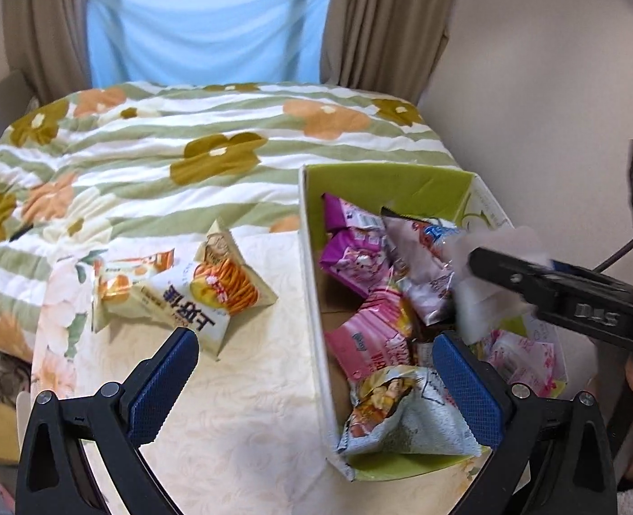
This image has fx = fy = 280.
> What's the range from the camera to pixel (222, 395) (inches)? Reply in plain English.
10.8 in from the camera.
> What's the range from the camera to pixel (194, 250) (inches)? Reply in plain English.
14.9 in from the camera.
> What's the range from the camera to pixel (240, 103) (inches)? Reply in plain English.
34.2 in from the camera.
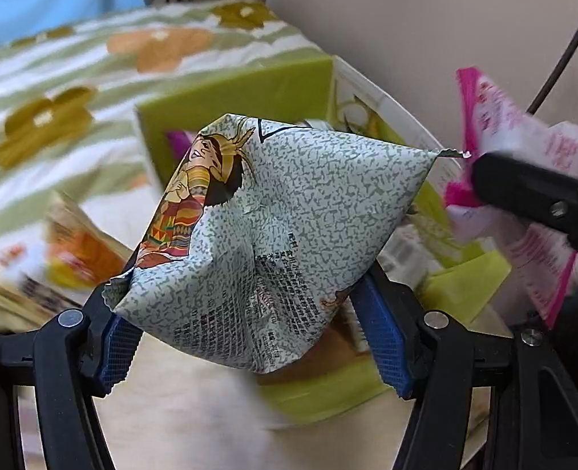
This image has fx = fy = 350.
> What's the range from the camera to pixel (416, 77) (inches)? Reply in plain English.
34.8 in from the camera.
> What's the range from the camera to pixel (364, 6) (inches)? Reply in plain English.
36.0 in from the camera.
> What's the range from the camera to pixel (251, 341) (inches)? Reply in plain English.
4.4 in from the camera.
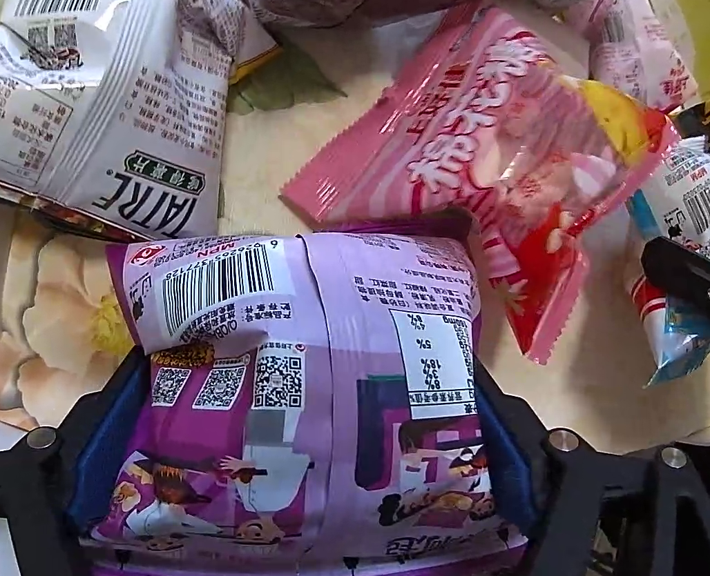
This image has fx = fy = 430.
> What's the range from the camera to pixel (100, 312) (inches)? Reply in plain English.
5.3 in from the camera.
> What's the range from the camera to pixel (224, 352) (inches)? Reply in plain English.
3.4 in from the camera.
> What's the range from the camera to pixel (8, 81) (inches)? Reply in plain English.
2.9 in from the camera.
